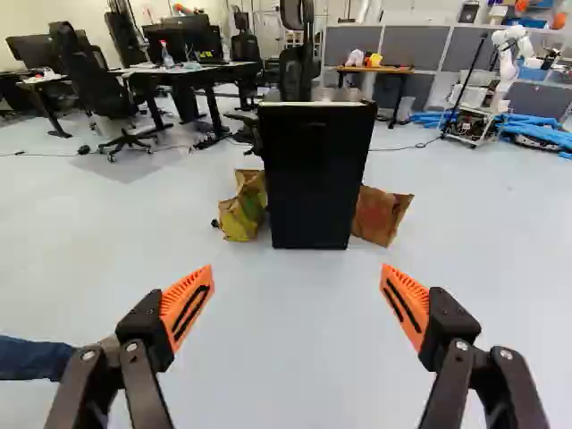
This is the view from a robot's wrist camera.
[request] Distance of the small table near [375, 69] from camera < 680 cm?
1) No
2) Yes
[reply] 2) Yes
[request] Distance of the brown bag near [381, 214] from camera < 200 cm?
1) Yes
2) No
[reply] 1) Yes
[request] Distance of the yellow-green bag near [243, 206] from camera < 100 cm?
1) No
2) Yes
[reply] 1) No
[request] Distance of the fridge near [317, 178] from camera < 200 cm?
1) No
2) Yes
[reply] 2) Yes
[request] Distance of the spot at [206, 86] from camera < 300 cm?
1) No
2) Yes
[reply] 2) Yes
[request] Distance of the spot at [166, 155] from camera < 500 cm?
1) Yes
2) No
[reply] 1) Yes
